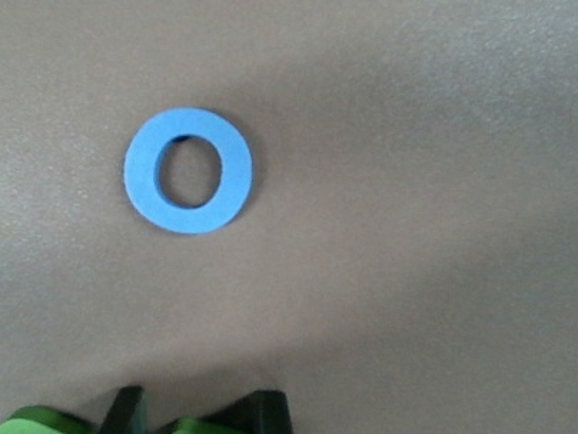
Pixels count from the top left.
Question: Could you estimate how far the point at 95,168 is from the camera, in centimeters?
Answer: I'd say 14.5 centimeters.

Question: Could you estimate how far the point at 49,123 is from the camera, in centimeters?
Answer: I'd say 14.3 centimeters.

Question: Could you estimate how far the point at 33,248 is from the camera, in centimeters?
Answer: I'd say 14.6 centimeters.

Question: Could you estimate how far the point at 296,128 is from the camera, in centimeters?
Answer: I'd say 14.8 centimeters.

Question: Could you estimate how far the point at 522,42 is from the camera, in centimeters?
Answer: I'd say 15.0 centimeters.

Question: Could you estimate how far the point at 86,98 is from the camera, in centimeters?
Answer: I'd say 14.3 centimeters.

